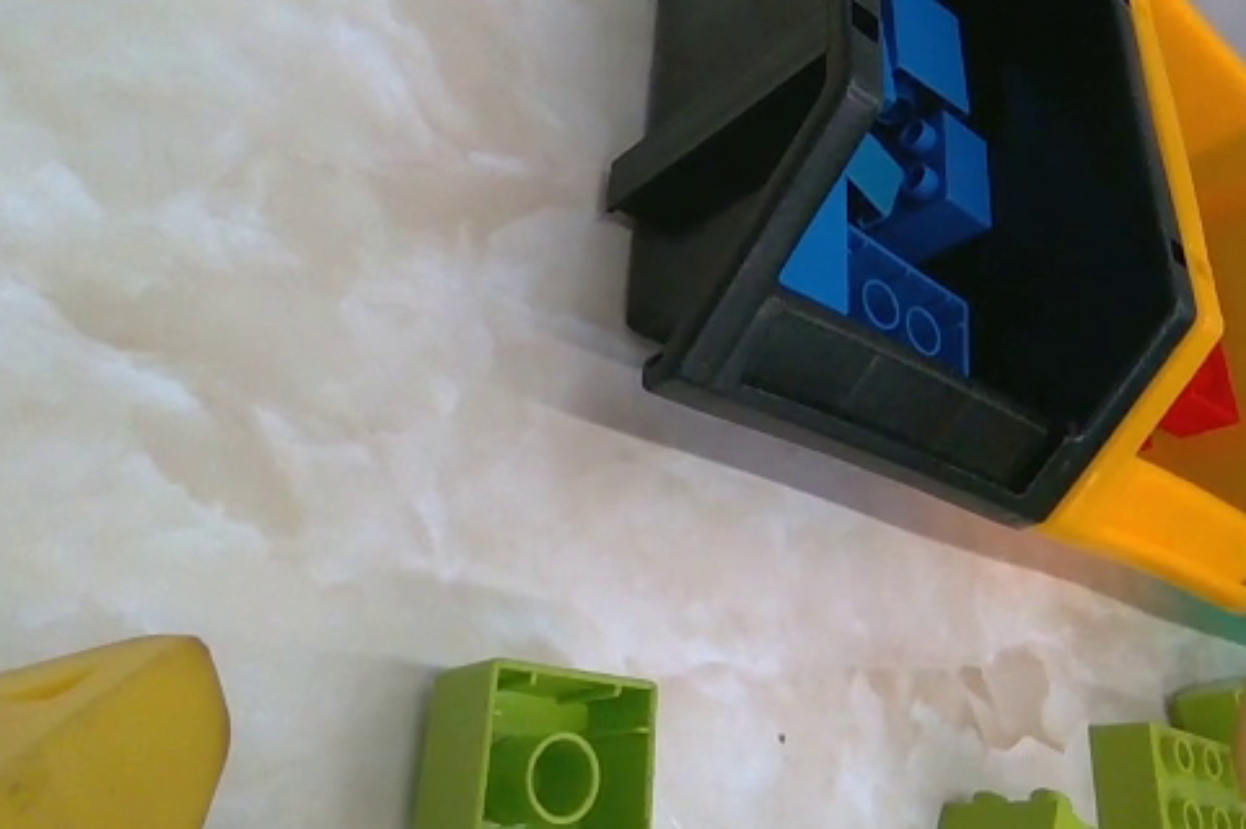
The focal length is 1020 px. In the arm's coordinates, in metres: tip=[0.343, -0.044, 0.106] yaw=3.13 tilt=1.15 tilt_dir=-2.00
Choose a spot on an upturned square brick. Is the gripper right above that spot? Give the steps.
Upturned square brick: pixel (532, 773)
Where the gripper would land: (315, 776)
Gap right in the image ≈ 0.024 m
Gap up in the image ≈ 0.000 m
Image right, in the arm's axes = (cos(yaw), sin(yaw)) = (cos(3.13), sin(3.13)) = (-1.000, 0.012)
Image up, in the arm's axes = (-sin(yaw), cos(yaw)) = (-0.012, -1.000)
Move = gap right · image right + gap up · image up = 0.024 · (-1.000, 0.012) + 0.000 · (-0.012, -1.000) = (-0.024, 0.000) m
New position = tip + move = (0.343, -0.044) + (-0.024, 0.000) = (0.319, -0.044) m
Length of the move = √((-0.024)² + 0.000²) = 0.024 m
Lined up (within 0.02 m)? 0.024 ≥ 0.02, so no
